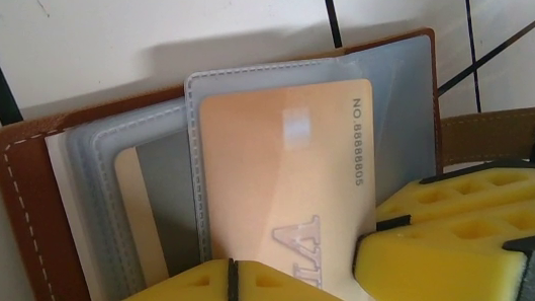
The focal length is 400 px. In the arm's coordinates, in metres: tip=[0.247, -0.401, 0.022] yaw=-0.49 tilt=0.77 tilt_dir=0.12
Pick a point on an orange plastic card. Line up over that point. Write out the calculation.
Orange plastic card: at (284, 173)
Spot straight below the gripper: (198, 263)
Error right in the image: about 0.016 m
Error up in the image: about 0.025 m
Image right, in the arm's axes = (cos(yaw), sin(yaw)) = (cos(-0.49), sin(-0.49)) = (0.882, -0.471)
Image up, in the arm's axes = (-sin(yaw), cos(yaw)) = (0.471, 0.882)
Move = error right * image right + error up * image up = 0.016 * (0.882, -0.471) + 0.025 * (0.471, 0.882) = (0.026, 0.015) m
New position = tip + move = (0.247, -0.401) + (0.026, 0.015) = (0.273, -0.386) m
Distance to move = sqrt(0.026^2 + 0.015^2) = 0.030 m
Lined up before moving (within 0.02 m)? 0.030 >= 0.02, so no
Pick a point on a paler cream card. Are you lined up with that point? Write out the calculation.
Paler cream card: at (139, 215)
Spot straight below the gripper: (198, 263)
Error right in the image: about -0.020 m
Error up in the image: about 0.018 m
Image right, in the arm's axes = (cos(yaw), sin(yaw)) = (cos(-0.49), sin(-0.49)) = (0.882, -0.471)
Image up, in the arm's axes = (-sin(yaw), cos(yaw)) = (0.471, 0.882)
Move = error right * image right + error up * image up = -0.020 * (0.882, -0.471) + 0.018 * (0.471, 0.882) = (-0.009, 0.025) m
New position = tip + move = (0.247, -0.401) + (-0.009, 0.025) = (0.238, -0.376) m
Distance to move = sqrt((-0.009)^2 + 0.025^2) = 0.027 m
Lined up (within 0.02 m)? 0.027 >= 0.02, so no
